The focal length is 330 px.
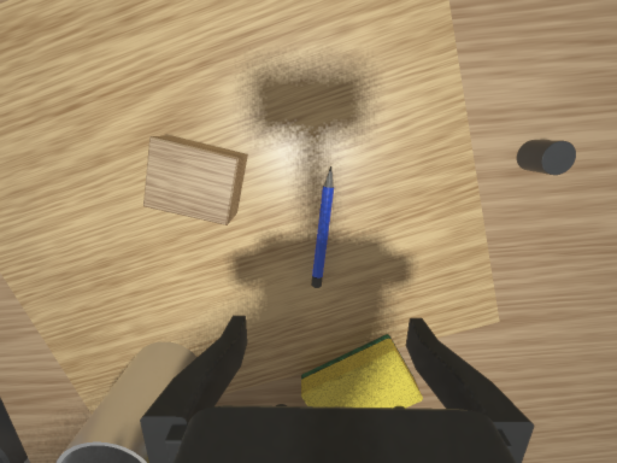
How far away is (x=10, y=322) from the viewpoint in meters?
0.32

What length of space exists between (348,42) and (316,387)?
0.30m

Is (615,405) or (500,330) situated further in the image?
(615,405)

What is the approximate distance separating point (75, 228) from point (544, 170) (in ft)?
1.28

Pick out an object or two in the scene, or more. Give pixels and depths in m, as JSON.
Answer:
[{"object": "mug", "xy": [128, 408], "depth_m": 0.248}, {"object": "block", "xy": [193, 179], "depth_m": 0.237}, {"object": "pen", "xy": [323, 230], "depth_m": 0.283}, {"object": "sponge", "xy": [363, 379], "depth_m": 0.306}, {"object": "cylinder", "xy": [546, 156], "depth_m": 0.244}]

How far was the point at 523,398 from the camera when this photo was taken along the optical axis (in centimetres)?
35.0

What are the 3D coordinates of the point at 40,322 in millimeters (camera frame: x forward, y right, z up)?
(318, -261, -88)

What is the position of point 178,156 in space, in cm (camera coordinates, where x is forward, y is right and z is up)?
(23.2, -9.2, 5.3)

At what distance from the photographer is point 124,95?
0.848 ft

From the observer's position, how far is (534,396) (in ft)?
1.15

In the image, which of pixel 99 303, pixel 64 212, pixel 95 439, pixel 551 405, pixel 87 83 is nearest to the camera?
pixel 95 439

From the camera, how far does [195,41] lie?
0.25 m

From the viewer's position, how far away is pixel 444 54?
0.25 metres

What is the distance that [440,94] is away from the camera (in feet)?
0.85

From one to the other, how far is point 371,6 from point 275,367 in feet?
1.08

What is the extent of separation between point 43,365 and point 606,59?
574 millimetres

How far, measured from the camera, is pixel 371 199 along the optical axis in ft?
0.93

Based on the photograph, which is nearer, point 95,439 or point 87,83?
point 95,439
